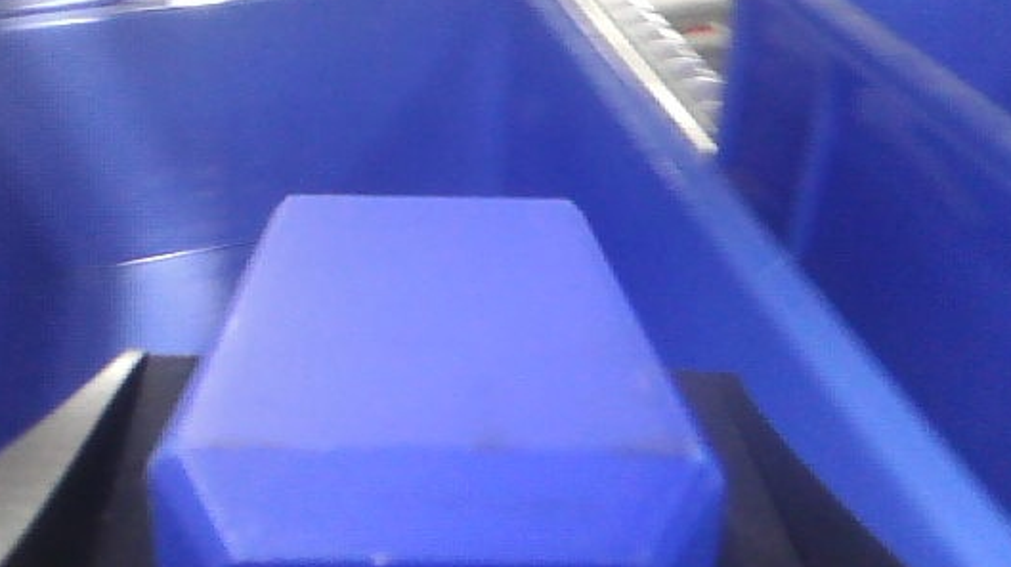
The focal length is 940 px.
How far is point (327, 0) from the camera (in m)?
0.530
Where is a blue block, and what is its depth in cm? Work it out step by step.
Position in the image: (436, 480)
Edges: (155, 460), (711, 460)
Size in the image = 711 - 155 = 556 px
Real size ≈ 4.3 cm
Distance = focal length * real size / size in the image = 940 * 4.3 / 556 = 7.3 cm
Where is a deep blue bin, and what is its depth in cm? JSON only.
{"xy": [878, 140], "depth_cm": 45.1}
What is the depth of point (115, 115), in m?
0.543
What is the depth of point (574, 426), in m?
0.078
